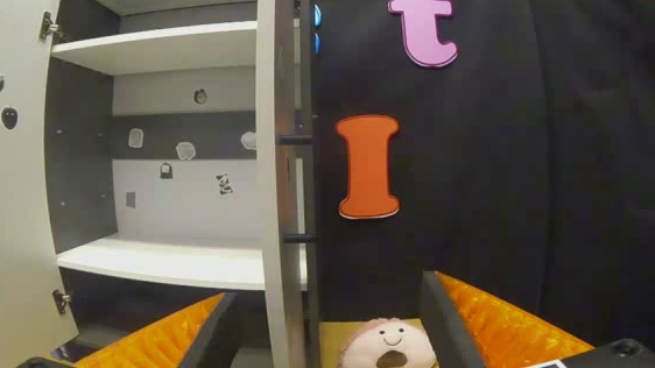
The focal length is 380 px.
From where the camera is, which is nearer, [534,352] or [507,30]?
[534,352]

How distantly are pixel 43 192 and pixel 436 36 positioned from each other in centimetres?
111.4

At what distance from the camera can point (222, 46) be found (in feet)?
2.02

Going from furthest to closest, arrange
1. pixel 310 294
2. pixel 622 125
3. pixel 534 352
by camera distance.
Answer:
pixel 622 125
pixel 310 294
pixel 534 352

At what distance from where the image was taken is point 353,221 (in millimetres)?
1075

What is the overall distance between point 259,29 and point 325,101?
75.4cm

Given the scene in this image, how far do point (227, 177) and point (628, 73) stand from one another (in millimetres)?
1072

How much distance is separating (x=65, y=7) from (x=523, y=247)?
4.644ft

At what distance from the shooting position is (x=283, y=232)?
0.34 metres

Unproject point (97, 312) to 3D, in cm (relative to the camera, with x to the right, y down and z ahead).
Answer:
(-54.8, 37.8, 73.3)

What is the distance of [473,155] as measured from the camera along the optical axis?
3.351 feet

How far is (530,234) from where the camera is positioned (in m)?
1.02

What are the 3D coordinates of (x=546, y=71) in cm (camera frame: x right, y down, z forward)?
(68.9, -37.4, 96.9)

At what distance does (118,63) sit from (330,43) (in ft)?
1.97

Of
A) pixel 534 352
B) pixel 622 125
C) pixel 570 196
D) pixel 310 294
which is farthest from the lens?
pixel 570 196

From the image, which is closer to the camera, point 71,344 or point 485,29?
point 71,344

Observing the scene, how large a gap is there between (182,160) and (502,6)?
1086mm

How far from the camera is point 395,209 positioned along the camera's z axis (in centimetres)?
106.4

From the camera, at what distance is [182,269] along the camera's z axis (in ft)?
2.09

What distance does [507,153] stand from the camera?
1.01 m

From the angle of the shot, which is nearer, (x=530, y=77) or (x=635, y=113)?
(x=635, y=113)

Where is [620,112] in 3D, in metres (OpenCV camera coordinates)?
(0.763, -0.176, 0.731)

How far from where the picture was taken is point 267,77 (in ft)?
0.97
